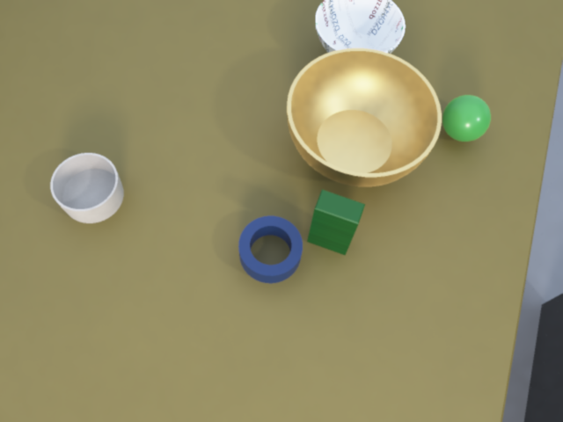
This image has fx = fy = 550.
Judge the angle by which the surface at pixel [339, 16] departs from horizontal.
58°

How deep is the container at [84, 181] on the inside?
2 centimetres

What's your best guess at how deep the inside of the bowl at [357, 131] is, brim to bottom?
5 centimetres

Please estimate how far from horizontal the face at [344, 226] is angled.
90°

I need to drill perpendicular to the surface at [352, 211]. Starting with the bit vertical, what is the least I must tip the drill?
0°

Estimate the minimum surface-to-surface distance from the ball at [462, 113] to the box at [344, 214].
13 centimetres

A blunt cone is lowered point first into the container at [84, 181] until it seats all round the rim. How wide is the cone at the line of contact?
5 centimetres

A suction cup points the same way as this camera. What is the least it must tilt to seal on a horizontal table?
25°

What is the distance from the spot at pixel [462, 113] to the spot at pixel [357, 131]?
9 centimetres

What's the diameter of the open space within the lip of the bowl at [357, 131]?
12 centimetres

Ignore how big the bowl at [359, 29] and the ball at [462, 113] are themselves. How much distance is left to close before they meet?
7 centimetres

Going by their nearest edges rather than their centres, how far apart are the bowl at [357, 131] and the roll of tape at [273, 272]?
5 centimetres

